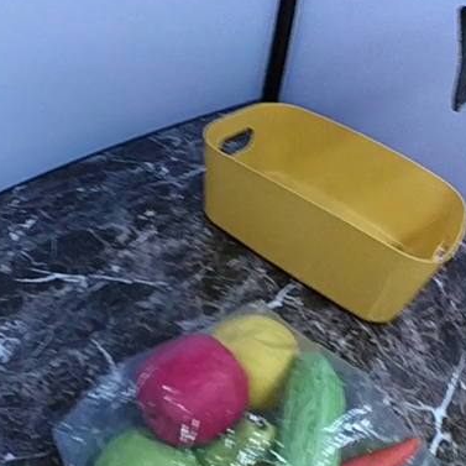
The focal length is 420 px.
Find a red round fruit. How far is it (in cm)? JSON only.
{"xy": [192, 385], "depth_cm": 26.0}
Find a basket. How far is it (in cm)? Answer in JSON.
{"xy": [365, 237], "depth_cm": 36.7}
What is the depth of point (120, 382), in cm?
27.4
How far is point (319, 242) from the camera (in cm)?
41.2
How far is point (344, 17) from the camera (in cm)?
67.6
